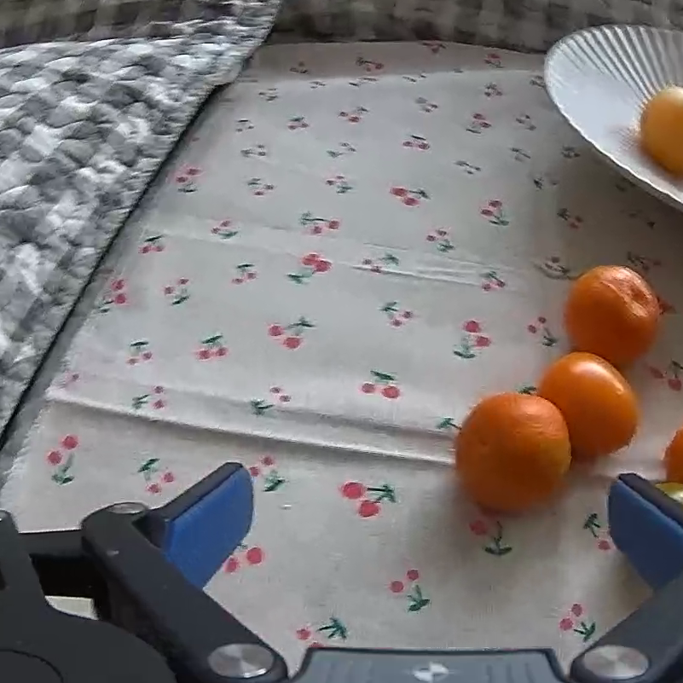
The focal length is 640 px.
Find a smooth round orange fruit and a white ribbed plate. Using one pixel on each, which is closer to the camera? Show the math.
Smooth round orange fruit: pixel (611, 314), depth ≈ 22.9 cm
White ribbed plate: pixel (602, 75), depth ≈ 33.8 cm
Depths: 22.9 < 33.8
Closer: smooth round orange fruit
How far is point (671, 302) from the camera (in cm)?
27.1
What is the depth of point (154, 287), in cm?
25.4
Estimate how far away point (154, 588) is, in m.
0.073
